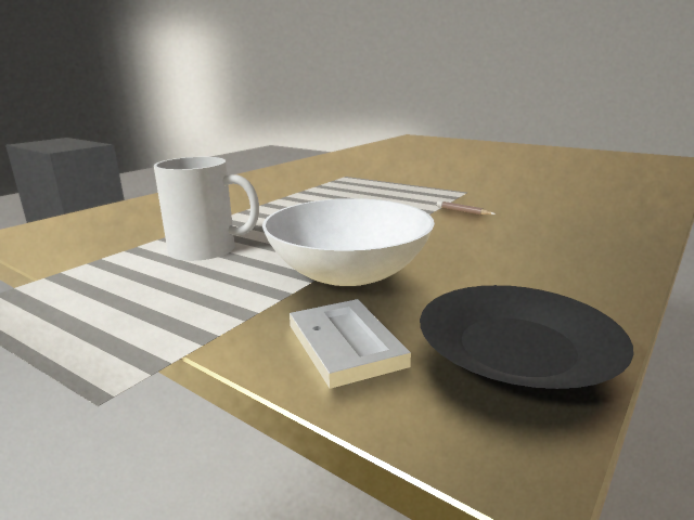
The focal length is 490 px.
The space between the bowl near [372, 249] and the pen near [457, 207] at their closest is 18.2 cm.
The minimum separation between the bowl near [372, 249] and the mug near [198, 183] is 3.1 cm.
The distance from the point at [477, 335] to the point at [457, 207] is 35.2 cm.
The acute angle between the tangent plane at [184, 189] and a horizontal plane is 90 deg.
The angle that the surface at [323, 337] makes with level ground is 0 deg.
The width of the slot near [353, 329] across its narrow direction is 2.3 cm.
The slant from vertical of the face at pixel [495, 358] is 90 deg.
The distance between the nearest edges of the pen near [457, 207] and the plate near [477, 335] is 26.6 cm.
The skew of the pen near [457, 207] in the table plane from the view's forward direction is 50 deg.
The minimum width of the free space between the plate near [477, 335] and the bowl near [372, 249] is 5.0 cm.
